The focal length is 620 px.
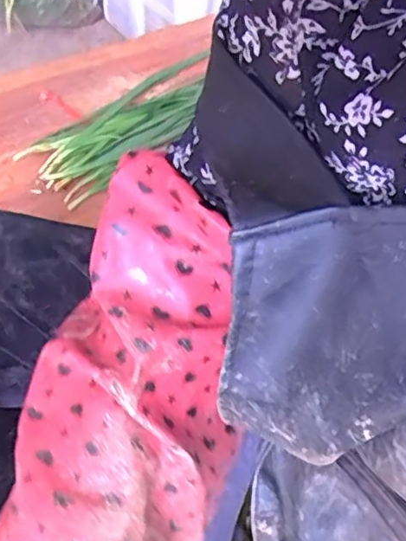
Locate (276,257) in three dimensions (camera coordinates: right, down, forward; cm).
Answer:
(2.8, -0.5, 23.5)

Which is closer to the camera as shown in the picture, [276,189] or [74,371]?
[276,189]

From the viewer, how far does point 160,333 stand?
12.28 inches

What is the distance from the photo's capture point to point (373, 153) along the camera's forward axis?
0.22 meters

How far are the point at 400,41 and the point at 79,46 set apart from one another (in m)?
1.28

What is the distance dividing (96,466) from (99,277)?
0.310ft

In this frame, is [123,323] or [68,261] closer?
[123,323]

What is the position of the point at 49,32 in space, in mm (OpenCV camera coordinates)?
(-334, -519, 1325)

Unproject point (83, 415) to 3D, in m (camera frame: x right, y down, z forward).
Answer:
(-0.061, 0.074, 0.321)

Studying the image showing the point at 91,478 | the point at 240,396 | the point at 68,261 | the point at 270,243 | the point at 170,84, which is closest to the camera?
the point at 270,243

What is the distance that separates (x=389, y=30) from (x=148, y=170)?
0.15 meters

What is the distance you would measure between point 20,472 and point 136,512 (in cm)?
5.9

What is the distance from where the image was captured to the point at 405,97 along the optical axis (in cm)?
20.1

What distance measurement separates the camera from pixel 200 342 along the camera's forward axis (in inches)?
12.70

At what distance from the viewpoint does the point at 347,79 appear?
22.6 cm

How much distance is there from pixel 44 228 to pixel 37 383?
147 millimetres

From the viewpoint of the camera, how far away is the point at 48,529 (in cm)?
28.8

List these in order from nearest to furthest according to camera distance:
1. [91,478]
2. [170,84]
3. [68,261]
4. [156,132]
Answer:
[91,478] → [68,261] → [156,132] → [170,84]

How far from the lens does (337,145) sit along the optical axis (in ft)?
0.76

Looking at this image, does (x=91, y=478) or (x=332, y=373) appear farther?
(x=91, y=478)

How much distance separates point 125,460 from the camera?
0.999ft

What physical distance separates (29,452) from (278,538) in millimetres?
153

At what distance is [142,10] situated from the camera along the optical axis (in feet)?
4.00
